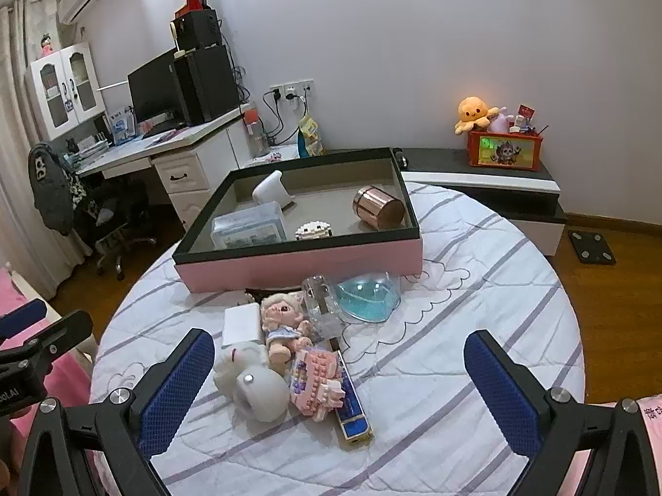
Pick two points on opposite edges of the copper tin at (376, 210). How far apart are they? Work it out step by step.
True span ≈ 4.5 cm
Opposite edges: (369, 225), (387, 193)
Span in pixels = √((387 − 369)² + (225 − 193)²) = 37 px
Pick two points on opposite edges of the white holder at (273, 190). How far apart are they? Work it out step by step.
True span ≈ 5.0 cm
Opposite edges: (254, 201), (284, 187)
Span in pixels = √((284 − 254)² + (201 − 187)²) = 33 px
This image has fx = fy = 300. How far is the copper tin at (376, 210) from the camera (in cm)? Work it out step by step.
Distance from the camera = focal length × true span ÷ span in pixels = 300 × 4.5 ÷ 37 = 36.5 cm
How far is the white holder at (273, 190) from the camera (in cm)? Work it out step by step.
Distance from the camera = focal length × true span ÷ span in pixels = 300 × 5.0 ÷ 33 = 45.5 cm
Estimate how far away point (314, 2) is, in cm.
104.3
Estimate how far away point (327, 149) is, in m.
1.543
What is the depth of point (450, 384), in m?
0.207
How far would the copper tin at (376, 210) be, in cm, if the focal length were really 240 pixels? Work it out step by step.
Distance from the camera = focal length × true span ÷ span in pixels = 240 × 4.5 ÷ 37 = 29.2 cm
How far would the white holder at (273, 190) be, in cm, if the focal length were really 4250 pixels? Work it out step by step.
Distance from the camera = focal length × true span ÷ span in pixels = 4250 × 5.0 ÷ 33 = 643.9 cm
